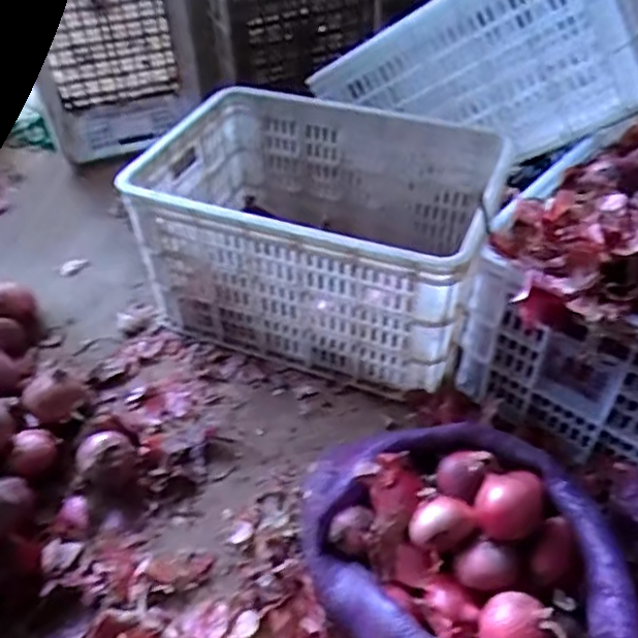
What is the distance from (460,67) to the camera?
105.1 cm

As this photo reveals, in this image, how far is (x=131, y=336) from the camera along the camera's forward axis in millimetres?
1121

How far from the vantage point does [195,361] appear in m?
1.07

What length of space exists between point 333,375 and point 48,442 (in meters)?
0.44

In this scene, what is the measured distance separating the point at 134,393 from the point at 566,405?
2.162ft

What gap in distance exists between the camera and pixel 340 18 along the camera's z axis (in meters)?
1.52

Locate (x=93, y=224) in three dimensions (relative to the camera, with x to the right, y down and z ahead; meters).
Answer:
(-0.576, -0.241, 1.596)

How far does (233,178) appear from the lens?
124.9cm

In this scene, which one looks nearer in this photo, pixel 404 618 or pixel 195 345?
pixel 404 618

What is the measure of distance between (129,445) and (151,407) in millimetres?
131

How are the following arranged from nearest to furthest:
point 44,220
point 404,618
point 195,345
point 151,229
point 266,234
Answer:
point 404,618, point 266,234, point 151,229, point 195,345, point 44,220

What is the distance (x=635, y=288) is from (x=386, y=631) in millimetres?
448

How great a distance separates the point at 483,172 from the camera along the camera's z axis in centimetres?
105.8

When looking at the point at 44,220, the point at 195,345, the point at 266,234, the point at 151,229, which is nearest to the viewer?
the point at 266,234

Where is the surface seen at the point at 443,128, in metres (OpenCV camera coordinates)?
(0.213, -0.326, 1.072)

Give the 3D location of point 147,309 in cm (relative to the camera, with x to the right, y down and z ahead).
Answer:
(-32.5, -1.9, 118.1)

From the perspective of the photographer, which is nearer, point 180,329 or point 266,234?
point 266,234

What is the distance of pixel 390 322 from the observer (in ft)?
2.94

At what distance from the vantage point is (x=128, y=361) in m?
1.06

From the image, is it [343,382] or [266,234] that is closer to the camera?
[266,234]

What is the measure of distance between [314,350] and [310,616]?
405mm

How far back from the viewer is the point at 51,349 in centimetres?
108.8

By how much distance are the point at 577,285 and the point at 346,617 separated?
457mm
